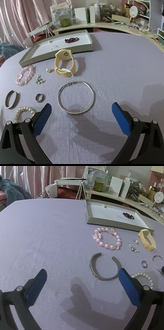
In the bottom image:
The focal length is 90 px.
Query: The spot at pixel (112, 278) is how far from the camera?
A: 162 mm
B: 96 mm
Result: A
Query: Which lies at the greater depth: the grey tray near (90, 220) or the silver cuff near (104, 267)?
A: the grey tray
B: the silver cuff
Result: A
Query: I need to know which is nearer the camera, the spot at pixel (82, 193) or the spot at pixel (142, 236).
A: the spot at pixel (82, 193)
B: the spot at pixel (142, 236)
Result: B
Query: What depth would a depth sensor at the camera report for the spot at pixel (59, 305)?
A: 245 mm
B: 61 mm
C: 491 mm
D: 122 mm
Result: D
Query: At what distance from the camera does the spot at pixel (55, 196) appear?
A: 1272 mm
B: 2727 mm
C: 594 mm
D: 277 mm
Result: C
